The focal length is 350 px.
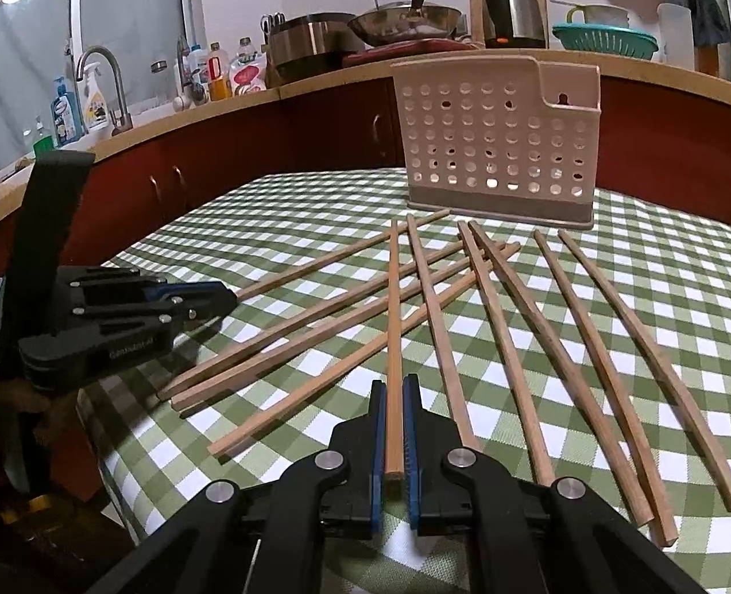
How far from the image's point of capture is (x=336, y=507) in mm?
66

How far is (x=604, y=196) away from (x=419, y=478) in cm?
36.9

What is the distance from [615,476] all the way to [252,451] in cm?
14.6

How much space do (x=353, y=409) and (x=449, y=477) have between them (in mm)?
80

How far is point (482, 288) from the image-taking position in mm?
200

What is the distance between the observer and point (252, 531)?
62 millimetres

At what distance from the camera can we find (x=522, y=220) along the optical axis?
278 millimetres

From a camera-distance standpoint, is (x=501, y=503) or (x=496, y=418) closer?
(x=501, y=503)

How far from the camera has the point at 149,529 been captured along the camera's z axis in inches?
4.00

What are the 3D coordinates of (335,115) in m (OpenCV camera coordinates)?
(-0.079, -0.445, 0.782)

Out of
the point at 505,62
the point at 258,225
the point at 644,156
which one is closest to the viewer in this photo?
the point at 505,62

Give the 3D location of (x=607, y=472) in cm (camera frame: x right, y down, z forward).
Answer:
(8.7, 6.5, 9.4)

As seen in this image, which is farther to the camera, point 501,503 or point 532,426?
point 532,426

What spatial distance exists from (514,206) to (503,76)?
11.3cm

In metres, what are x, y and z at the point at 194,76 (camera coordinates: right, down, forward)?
(-0.639, -0.801, 0.989)

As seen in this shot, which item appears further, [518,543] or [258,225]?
[258,225]

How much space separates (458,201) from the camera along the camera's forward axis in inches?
12.15

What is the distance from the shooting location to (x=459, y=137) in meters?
0.272

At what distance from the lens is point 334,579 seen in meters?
0.086

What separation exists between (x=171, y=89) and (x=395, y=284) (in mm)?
1450

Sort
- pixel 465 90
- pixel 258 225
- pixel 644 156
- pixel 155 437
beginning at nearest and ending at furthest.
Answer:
pixel 155 437 < pixel 465 90 < pixel 258 225 < pixel 644 156

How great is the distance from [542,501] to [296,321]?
6.47 inches

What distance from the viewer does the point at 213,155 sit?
75.8cm
